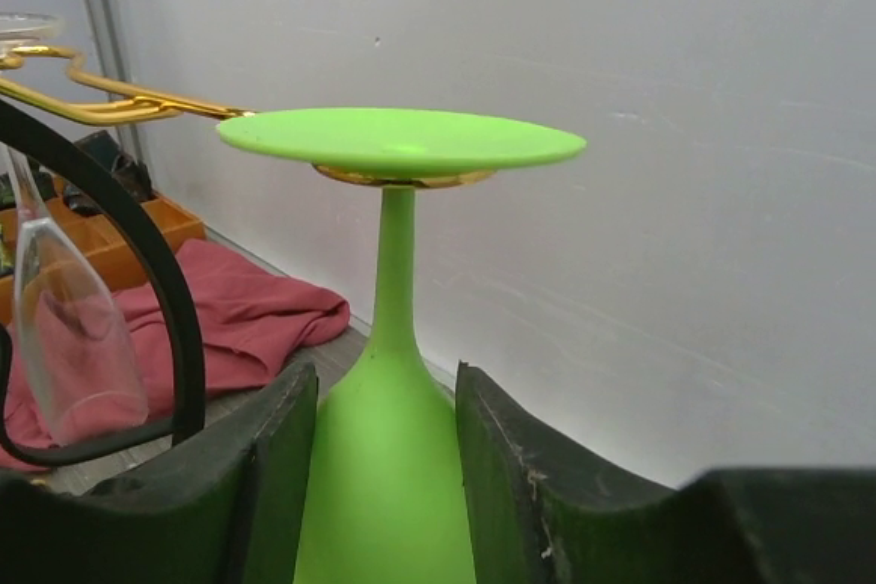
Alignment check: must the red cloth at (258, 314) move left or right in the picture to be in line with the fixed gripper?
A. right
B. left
A. right
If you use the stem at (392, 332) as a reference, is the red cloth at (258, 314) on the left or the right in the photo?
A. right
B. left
B. left
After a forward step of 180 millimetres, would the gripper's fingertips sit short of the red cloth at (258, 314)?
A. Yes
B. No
A. Yes
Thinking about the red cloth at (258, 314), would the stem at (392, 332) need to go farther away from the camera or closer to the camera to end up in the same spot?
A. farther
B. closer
A. farther
